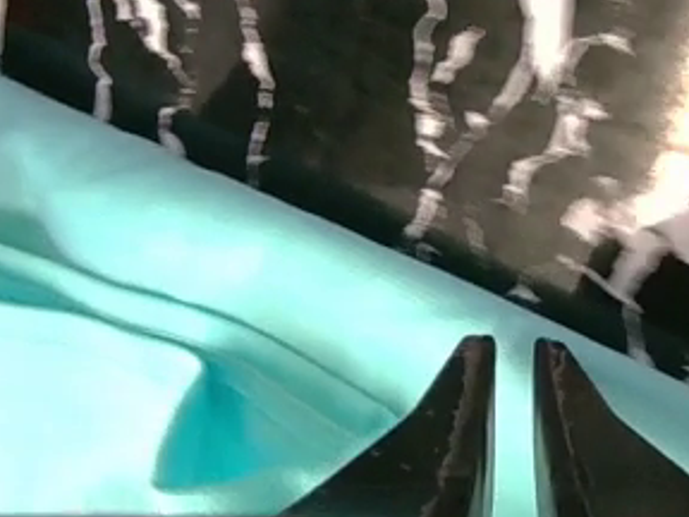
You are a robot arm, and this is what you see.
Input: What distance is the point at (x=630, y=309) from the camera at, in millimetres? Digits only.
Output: 148
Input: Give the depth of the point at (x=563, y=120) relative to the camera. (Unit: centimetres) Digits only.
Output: 14.7
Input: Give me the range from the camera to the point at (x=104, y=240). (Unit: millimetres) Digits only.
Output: 211
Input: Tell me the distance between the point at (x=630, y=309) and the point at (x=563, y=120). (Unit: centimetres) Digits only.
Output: 3.3
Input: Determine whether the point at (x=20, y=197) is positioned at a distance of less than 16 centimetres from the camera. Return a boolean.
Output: False
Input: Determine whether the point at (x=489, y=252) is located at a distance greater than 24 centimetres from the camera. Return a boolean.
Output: False
